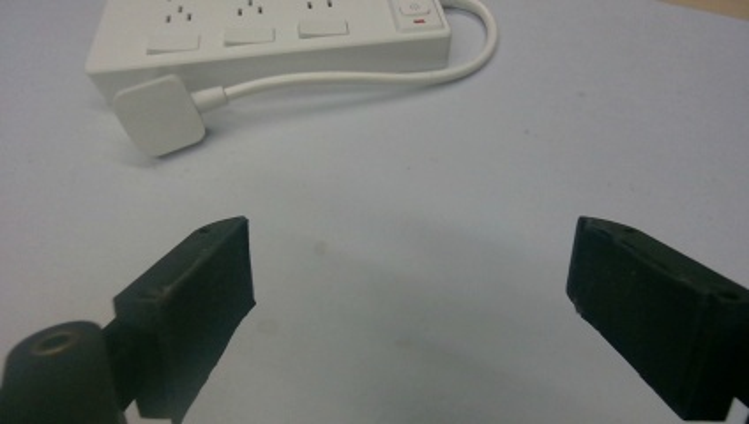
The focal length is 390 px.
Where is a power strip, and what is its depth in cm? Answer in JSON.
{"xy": [216, 41], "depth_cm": 23.4}
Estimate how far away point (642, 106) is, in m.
0.230
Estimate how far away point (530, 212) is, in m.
0.193
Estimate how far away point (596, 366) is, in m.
0.157
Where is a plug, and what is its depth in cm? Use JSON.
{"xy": [158, 110], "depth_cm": 19.3}
